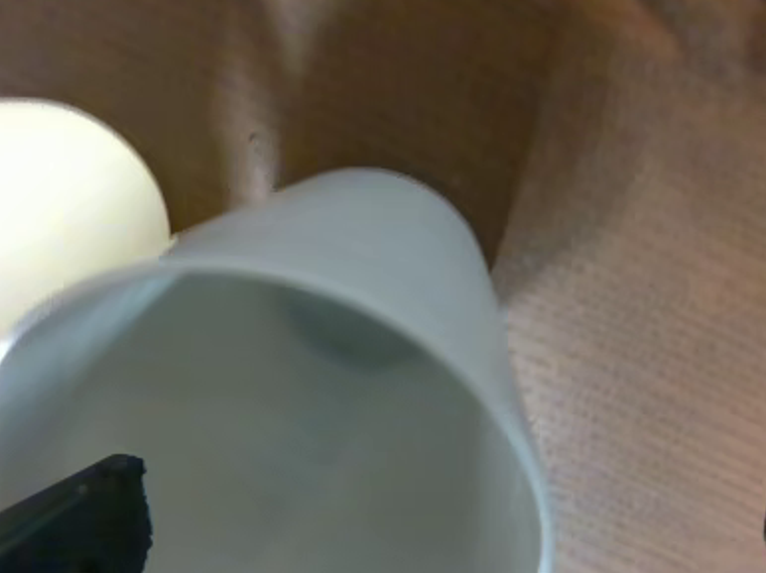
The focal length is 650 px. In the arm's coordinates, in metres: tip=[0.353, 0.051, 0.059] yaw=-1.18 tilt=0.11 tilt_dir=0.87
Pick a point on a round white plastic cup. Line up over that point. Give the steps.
Round white plastic cup: pixel (282, 361)
Going straight down, the gripper lands at: (461, 297)
Error right in the picture ≈ -0.042 m
Error up in the picture ≈ -0.012 m
Picture right, in the arm's axes = (cos(yaw), sin(yaw)) = (cos(-1.18), sin(-1.18)) = (0.381, -0.925)
Picture up, in the arm's axes = (-sin(yaw), cos(yaw)) = (0.925, 0.381)
Move = error right × picture right + error up × picture up = -0.042 × (0.381, -0.925) + (-0.012) × (0.925, 0.381) = (-0.027, 0.034) m
Target = tip + move = (0.353, 0.051) + (-0.027, 0.034) = (0.326, 0.085) m
Length of the move = √((-0.027)² + 0.034²) = 0.043 m
Lined up to begin with (within 0.02 m)? 0.043 ≥ 0.02, so no
